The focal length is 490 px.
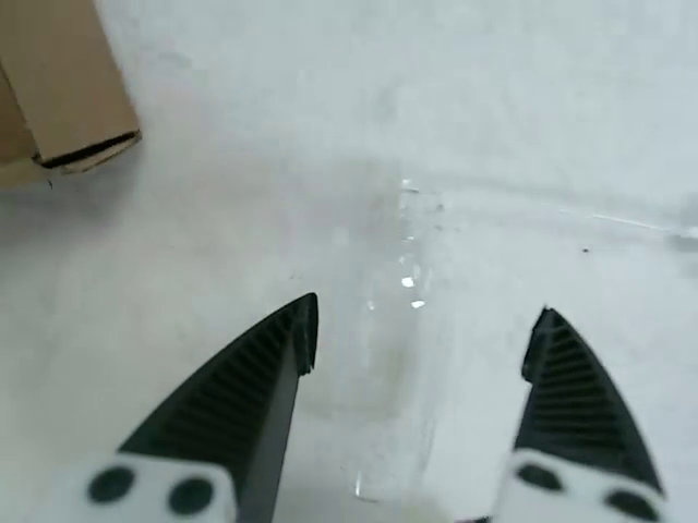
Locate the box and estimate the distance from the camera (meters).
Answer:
(64,98), 0.141 meters

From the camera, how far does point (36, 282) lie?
0.644 ft

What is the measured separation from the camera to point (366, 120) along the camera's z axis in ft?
0.523

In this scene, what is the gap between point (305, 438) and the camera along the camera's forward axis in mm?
220

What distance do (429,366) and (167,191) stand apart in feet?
0.390

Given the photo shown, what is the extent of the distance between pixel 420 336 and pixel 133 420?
133 mm

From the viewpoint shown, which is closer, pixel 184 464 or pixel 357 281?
pixel 184 464

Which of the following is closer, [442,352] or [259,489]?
[259,489]

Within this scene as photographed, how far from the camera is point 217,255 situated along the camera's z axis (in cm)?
18.5

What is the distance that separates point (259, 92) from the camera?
15.9 cm

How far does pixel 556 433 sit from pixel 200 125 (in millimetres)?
140

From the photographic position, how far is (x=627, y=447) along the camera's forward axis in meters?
0.084

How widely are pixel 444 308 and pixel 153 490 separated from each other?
0.423ft

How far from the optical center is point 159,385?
21.0 cm

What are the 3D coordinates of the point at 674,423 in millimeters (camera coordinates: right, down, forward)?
(126, 64, 196)

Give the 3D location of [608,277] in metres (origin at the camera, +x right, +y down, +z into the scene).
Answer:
(0.087, 0.005, 0.174)

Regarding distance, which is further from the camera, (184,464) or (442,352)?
(442,352)

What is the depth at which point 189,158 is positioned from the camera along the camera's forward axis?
0.171 m
